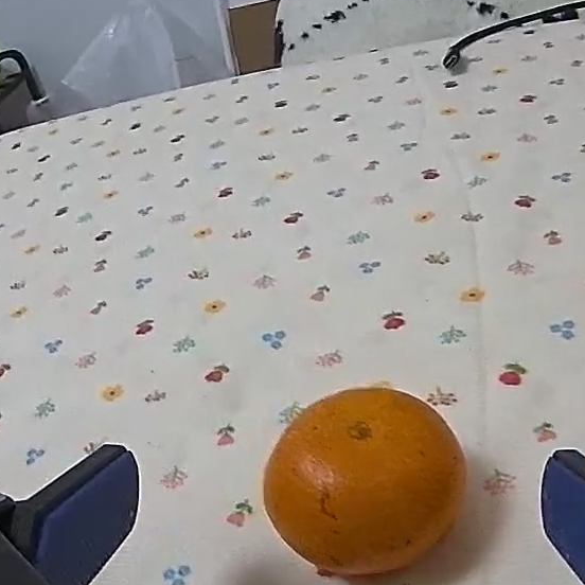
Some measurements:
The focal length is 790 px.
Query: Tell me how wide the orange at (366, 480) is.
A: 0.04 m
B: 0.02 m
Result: A: 0.04 m
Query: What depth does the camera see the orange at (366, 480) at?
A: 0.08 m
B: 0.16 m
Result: B: 0.16 m
